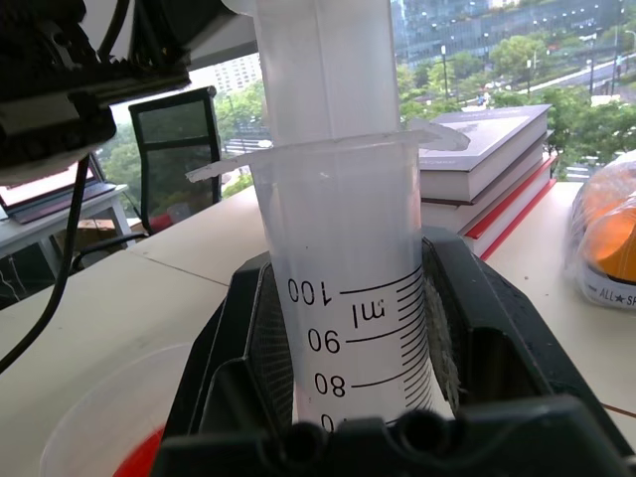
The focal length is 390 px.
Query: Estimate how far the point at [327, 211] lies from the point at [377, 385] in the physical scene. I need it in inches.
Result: Just about 1.5 inches.
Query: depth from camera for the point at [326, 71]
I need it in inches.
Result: That's 2.8 inches.
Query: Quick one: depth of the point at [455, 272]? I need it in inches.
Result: Estimated at 2.9 inches.
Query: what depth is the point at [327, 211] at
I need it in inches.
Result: Close to 2.9 inches.
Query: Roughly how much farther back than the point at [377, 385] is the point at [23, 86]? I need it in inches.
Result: Roughly 1.0 inches.
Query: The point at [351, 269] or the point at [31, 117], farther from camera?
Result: The point at [31, 117], I'd say.
